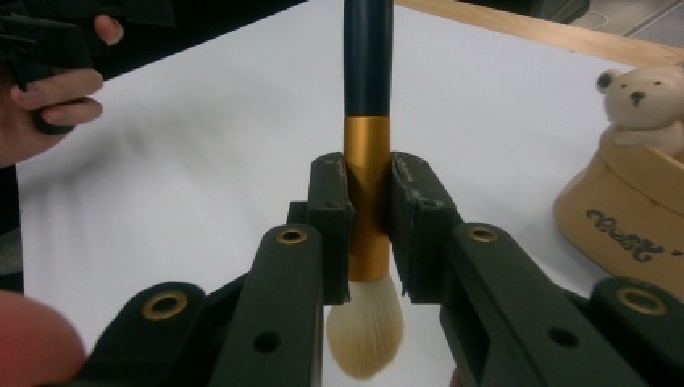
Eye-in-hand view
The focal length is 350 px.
Guess how far the point at (233, 147) is from the lens. In centimeters, please. It's roughly 32.2 centimeters from the lens.
From the camera, how far is the point at (375, 131) in centimeters? Roughly 8.4 centimeters.
Tell me the distance from the camera to the brush at (368, 153). In centimeters, please. 8.5 centimeters or so.
farther from camera: the point at (638, 184) or the point at (526, 203)? The point at (526, 203) is farther.
